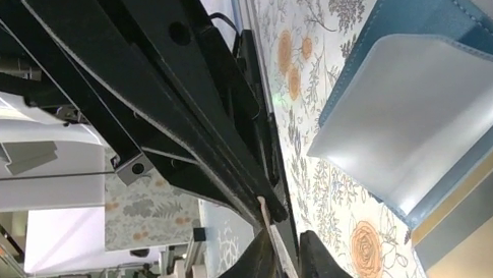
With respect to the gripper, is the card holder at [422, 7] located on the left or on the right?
The card holder at [422, 7]? right.
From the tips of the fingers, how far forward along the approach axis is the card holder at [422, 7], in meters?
Something like 0.074 meters.
